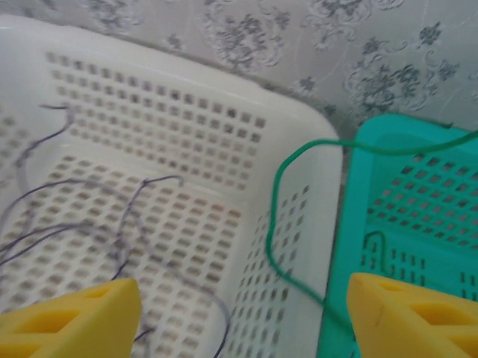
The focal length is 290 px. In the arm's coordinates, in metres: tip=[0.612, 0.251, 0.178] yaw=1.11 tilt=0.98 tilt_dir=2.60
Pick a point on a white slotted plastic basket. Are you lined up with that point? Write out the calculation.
White slotted plastic basket: at (158, 113)
Where the gripper would land if lowered straight down: (220, 324)
Offset right in the image ≈ -0.053 m
Offset up in the image ≈ 0.138 m
Image right, in the arm's axes = (cos(yaw), sin(yaw)) = (cos(1.11), sin(1.11)) = (0.445, 0.896)
Image up, in the arm's axes = (-sin(yaw), cos(yaw)) = (-0.896, 0.445)
Move = offset right × image right + offset up × image up = -0.053 × (0.445, 0.896) + 0.138 × (-0.896, 0.445) = (-0.147, 0.014) m
Target = tip + move = (0.612, 0.251) + (-0.147, 0.014) = (0.465, 0.265) m
Distance to move = √((-0.147)² + 0.014²) = 0.148 m
Lined up (within 0.02 m)? 0.148 ≥ 0.02, so no
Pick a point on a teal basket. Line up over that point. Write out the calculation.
Teal basket: at (417, 199)
Where the gripper would land if lowered straight down: (220, 324)
Offset right in the image ≈ 0.155 m
Offset up in the image ≈ 0.087 m
Image right, in the arm's axes = (cos(yaw), sin(yaw)) = (cos(1.11), sin(1.11)) = (0.445, 0.896)
Image up, in the arm's axes = (-sin(yaw), cos(yaw)) = (-0.896, 0.445)
Move = offset right × image right + offset up × image up = 0.155 × (0.445, 0.896) + 0.087 × (-0.896, 0.445) = (-0.009, 0.178) m
Target = tip + move = (0.612, 0.251) + (-0.009, 0.178) = (0.603, 0.429) m
Distance to move = √((-0.009)² + 0.178²) = 0.178 m
Already lined up (within 0.02 m)? 0.178 ≥ 0.02, so no
